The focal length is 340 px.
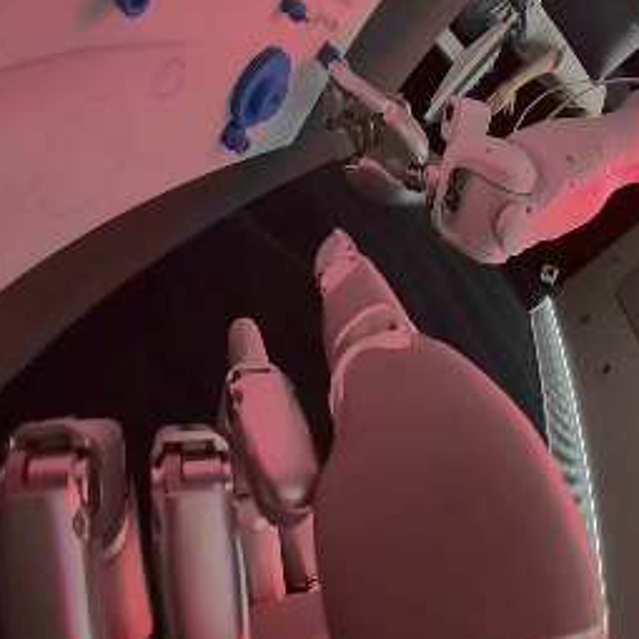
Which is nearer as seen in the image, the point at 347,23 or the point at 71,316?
the point at 71,316

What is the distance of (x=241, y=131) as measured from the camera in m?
0.282

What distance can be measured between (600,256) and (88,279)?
3155 millimetres

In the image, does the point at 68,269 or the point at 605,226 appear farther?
the point at 605,226

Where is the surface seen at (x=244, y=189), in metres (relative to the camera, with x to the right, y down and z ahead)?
(-0.097, -0.137, 0.429)

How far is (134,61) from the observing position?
149mm

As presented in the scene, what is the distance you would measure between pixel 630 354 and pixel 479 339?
944 millimetres

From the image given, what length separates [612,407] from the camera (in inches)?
54.30

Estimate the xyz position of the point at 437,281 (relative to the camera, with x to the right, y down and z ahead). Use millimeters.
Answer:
(639, -177, 1788)

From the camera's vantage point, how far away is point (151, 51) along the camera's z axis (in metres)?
0.155

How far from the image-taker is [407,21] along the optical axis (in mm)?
422

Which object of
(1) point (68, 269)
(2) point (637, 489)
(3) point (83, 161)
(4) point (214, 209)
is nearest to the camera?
(3) point (83, 161)

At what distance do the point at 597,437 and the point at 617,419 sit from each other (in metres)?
0.135

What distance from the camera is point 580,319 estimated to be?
6.547 feet

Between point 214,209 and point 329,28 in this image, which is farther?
point 214,209

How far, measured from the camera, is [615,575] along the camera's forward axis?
877 millimetres

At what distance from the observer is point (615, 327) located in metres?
1.663

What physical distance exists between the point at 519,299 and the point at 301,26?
2.792m

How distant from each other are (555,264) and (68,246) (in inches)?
118.61

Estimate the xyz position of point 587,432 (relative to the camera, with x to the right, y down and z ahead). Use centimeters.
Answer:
(146.5, 43.6, 143.7)

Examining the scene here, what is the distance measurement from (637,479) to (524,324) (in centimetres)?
142.9

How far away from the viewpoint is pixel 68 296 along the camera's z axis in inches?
9.08

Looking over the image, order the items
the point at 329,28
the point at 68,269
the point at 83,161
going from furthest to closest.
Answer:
1. the point at 329,28
2. the point at 68,269
3. the point at 83,161
